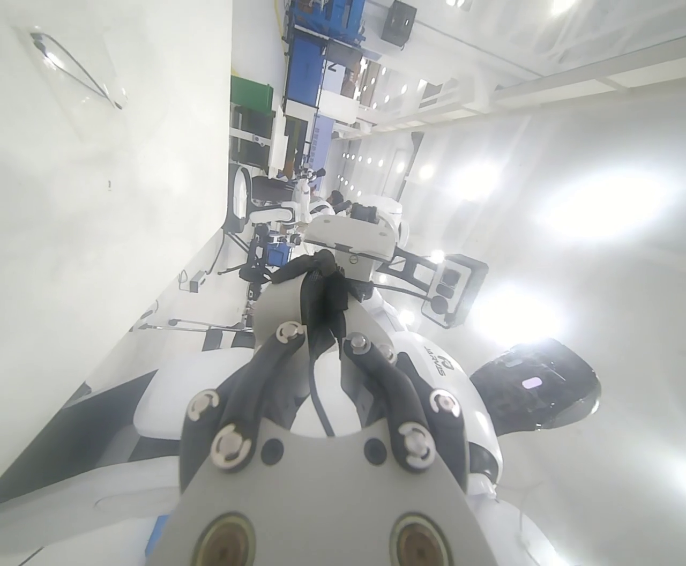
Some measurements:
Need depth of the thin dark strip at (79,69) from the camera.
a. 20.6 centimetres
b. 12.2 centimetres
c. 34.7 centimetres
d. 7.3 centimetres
a. 20.6 centimetres
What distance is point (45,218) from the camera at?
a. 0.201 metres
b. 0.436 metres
a. 0.201 metres
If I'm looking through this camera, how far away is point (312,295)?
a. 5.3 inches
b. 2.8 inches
a. 5.3 inches
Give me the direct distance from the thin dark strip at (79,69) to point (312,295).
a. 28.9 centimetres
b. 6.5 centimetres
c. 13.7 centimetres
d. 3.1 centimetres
a. 28.9 centimetres
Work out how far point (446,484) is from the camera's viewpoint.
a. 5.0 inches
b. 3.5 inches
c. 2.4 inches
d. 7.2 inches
c. 2.4 inches
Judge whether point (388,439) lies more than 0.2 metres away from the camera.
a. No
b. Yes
a. No
